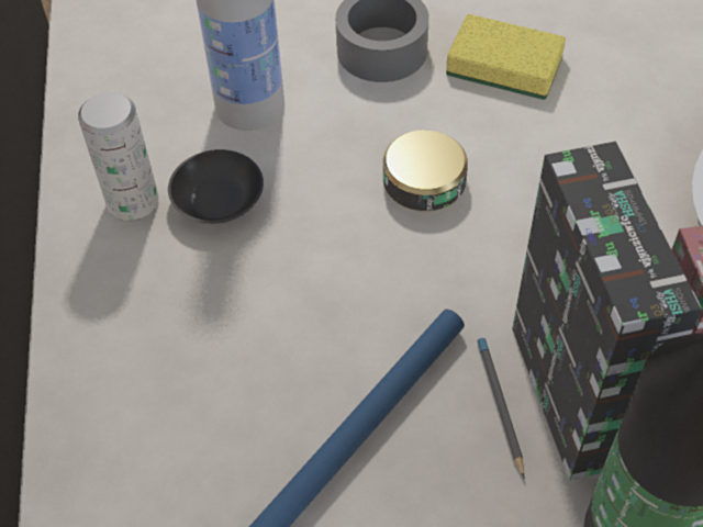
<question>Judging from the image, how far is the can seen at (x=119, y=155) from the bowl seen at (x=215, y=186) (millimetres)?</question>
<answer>About 129 millimeters.</answer>
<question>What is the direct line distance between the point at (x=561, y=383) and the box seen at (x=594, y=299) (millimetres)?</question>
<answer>About 139 millimeters.</answer>
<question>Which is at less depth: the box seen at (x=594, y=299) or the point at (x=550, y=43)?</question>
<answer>The box seen at (x=594, y=299).</answer>
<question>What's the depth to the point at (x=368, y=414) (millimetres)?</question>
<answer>About 908 millimeters.</answer>
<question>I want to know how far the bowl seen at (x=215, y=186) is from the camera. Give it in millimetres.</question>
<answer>About 1088 millimeters.</answer>
